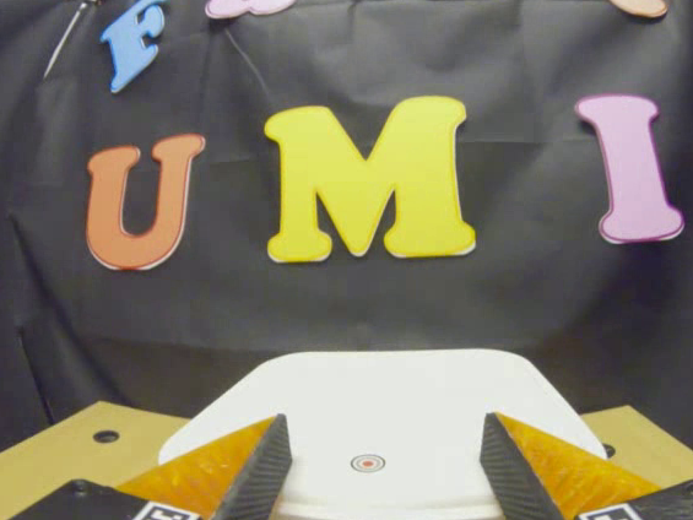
Are the camera and the point at (x=534, y=166) separated by more than 810 mm?
Answer: Nope
Which is more close to camera, the point at (x=669, y=136) or the point at (x=75, y=135)? Reply in plain English.
Answer: That's the point at (x=669, y=136).
Camera distance of the point at (x=426, y=307)? Reply in plain English.
Answer: Roughly 621 mm.
